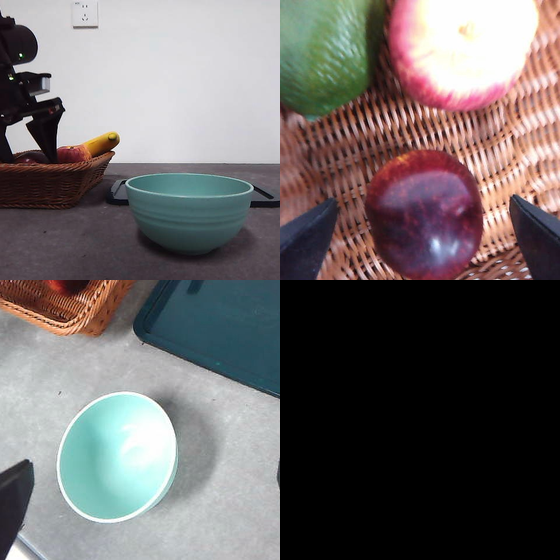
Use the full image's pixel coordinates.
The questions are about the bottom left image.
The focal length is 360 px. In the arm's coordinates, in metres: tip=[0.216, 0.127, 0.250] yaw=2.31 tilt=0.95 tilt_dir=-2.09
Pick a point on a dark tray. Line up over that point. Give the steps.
Dark tray: at (277, 322)
Going straight down, the gripper lands at: (259, 541)
Offset right in the picture ≈ 0.048 m
Offset up in the picture ≈ 0.210 m
Picture right, in the arm's axes = (cos(yaw), sin(yaw)) = (cos(2.31), sin(2.31)) = (-0.674, 0.739)
Picture up, in the arm's axes = (-sin(yaw), cos(yaw)) = (-0.739, -0.674)
Move = offset right * picture right + offset up * picture up = 0.048 * (-0.674, 0.739) + 0.210 * (-0.739, -0.674) = (-0.188, -0.106) m
New position = tip + move = (0.216, 0.127) + (-0.188, -0.106) = (0.028, 0.021) m
Distance to move = sqrt((-0.188)^2 + (-0.106)^2) = 0.216 m
Lined up before moving (within 0.02 m)? 0.216 >= 0.02, so no
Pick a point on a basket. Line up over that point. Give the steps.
Basket: at (66, 313)
Going straight down, the gripper lands at: (259, 541)
Offset right in the picture ≈ -0.218 m
Offset up in the picture ≈ 0.291 m
Picture right, in the arm's axes = (cos(yaw), sin(yaw)) = (cos(2.31), sin(2.31)) = (-0.674, 0.739)
Picture up, in the arm's axes = (-sin(yaw), cos(yaw)) = (-0.739, -0.674)
Move = offset right * picture right + offset up * picture up = -0.218 * (-0.674, 0.739) + 0.291 * (-0.739, -0.674) = (-0.068, -0.357) m
New position = tip + move = (0.216, 0.127) + (-0.068, -0.357) = (0.148, -0.230) m
Distance to move = sqrt((-0.068)^2 + (-0.357)^2) = 0.363 m
Lined up before moving (within 0.02 m)? 0.363 >= 0.02, so no
